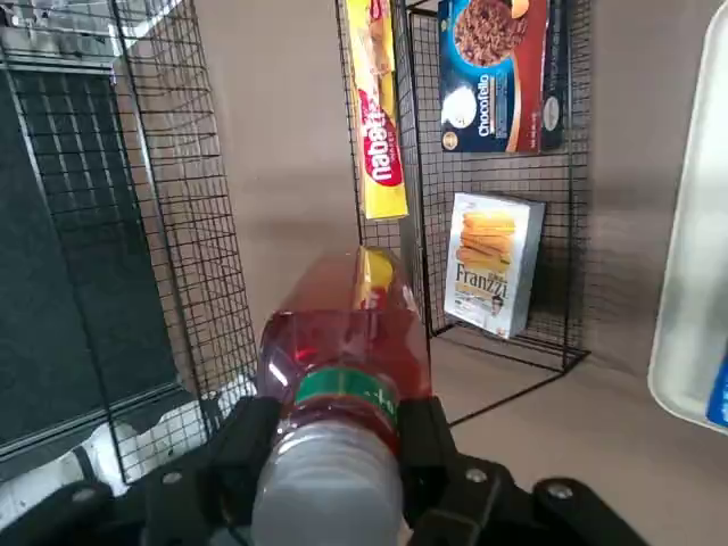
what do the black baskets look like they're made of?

metal wire mesh

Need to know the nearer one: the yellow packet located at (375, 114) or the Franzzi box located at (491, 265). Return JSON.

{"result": "yellow packet"}

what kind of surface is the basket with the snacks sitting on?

It's on a plain, smooth beige-brown surface.

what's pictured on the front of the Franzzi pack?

It shows a stack of golden-brown stick-shaped snacks.

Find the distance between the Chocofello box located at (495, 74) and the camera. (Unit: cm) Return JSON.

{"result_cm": 43.1}

